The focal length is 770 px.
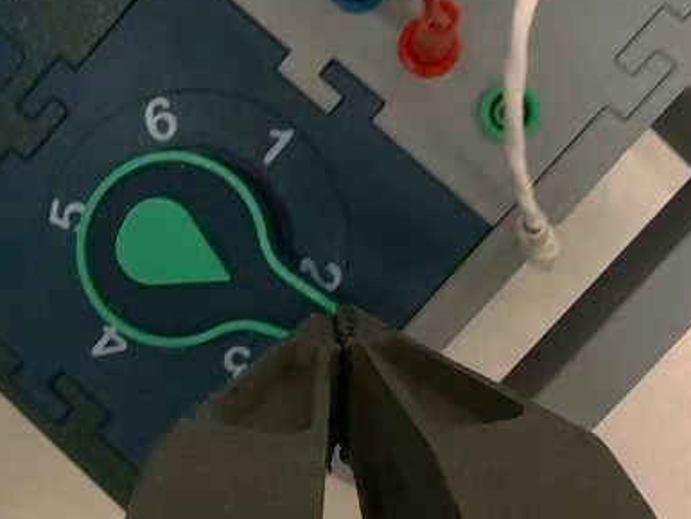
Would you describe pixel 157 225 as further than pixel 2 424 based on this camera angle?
No

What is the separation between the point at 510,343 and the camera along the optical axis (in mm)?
264

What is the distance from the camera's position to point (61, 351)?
0.182m

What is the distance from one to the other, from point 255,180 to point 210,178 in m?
0.019

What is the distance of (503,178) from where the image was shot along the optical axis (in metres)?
0.175

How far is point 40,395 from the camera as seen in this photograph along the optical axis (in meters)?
0.183

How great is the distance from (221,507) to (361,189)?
0.111 m

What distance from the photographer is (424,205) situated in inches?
6.91

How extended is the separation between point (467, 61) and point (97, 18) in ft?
0.287

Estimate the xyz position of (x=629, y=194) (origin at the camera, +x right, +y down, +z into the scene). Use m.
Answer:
(0.093, -0.022, 0.258)

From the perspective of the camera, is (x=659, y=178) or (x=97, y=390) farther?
(x=659, y=178)

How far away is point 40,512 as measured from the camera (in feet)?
0.913

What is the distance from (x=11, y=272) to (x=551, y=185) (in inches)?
5.07

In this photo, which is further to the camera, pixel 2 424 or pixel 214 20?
pixel 2 424

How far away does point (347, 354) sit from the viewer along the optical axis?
122 millimetres

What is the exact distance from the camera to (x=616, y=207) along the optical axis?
0.258 m

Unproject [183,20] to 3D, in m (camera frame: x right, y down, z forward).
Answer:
(-0.038, -0.056, 0.174)

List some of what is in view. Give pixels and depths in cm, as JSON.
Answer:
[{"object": "knob", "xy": [169, 246], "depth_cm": 16.0}]
